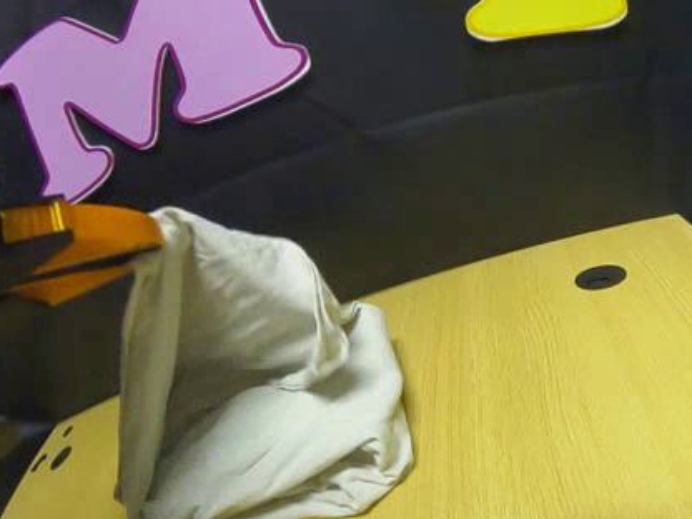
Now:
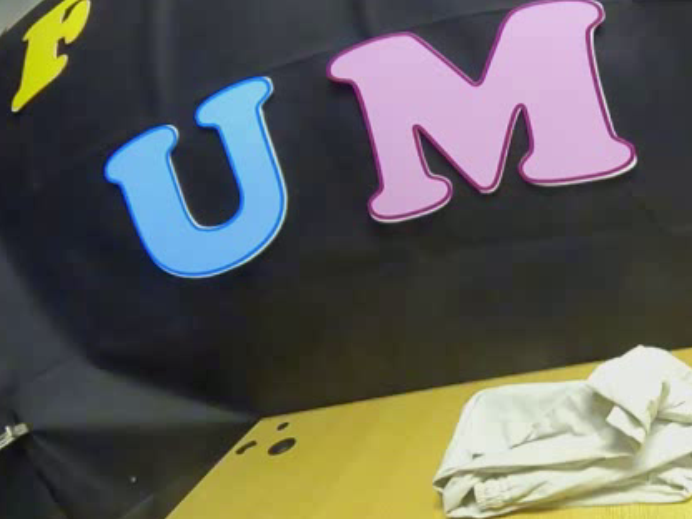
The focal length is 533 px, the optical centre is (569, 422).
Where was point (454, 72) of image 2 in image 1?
[100, 37]
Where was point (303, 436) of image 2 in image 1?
[76, 443]
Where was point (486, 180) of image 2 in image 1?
[143, 135]
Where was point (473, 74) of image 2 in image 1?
[116, 32]
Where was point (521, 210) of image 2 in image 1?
[195, 157]
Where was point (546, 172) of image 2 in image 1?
[204, 106]
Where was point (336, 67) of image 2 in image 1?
[0, 74]
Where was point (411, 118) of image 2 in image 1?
[62, 98]
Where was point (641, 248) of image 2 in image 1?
[347, 164]
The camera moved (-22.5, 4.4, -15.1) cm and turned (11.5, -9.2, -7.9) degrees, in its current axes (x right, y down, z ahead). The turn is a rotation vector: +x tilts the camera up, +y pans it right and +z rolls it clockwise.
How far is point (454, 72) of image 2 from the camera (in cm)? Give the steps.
Match in image 1: (100, 37)
Lens distortion: too large to triangulate
Depth by eye: about 52.0 cm
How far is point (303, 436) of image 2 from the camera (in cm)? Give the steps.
Match in image 1: (76, 443)
Lens distortion: too large to triangulate
Depth by eye: about 83.2 cm
